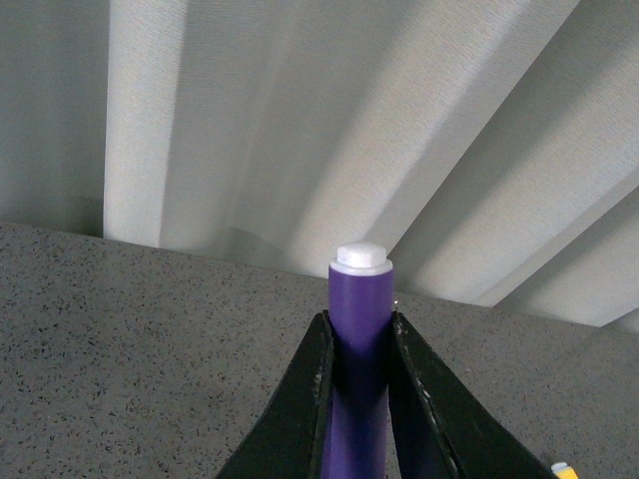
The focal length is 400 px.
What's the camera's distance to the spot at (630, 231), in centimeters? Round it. I'd estimate 39 cm.
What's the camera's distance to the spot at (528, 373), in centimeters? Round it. I'd estimate 38 cm.
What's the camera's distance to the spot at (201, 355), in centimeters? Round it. I'd estimate 27 cm.
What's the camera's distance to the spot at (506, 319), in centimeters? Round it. I'd estimate 42 cm.
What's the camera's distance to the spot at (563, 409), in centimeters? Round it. I'd estimate 36 cm.
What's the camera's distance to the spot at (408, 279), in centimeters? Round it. I'd estimate 43 cm.
